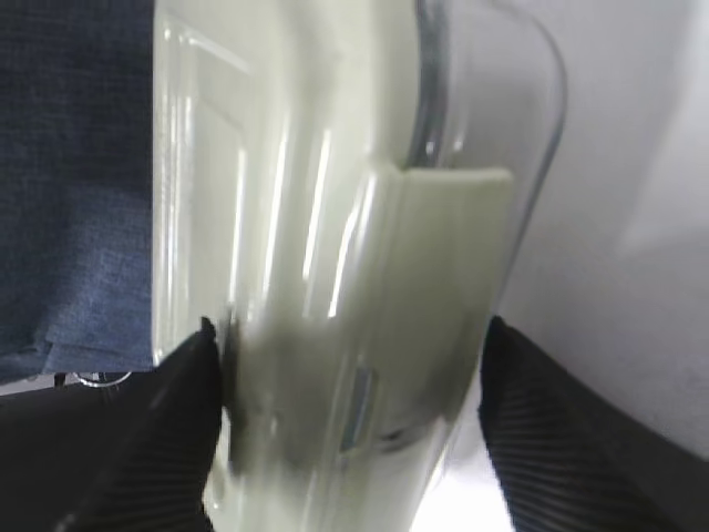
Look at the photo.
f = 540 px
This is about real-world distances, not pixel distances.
> Can you measure pixel (615, 310) to pixel (435, 409)?
4.2 centimeters.
> Pixel (121, 156) is it farther from camera than pixel (450, 350)?
Yep.
> So how far away from us is pixel (615, 310) in this picture?
10.9 centimeters.
> distance pixel (300, 321) and pixel (692, 440)
7.4 centimeters.
> How much distance lies between pixel (450, 350) and pixel (121, 156), point to point?
13.6 centimeters.
> Distance of pixel (435, 409) from the lens?
10.1 centimeters.
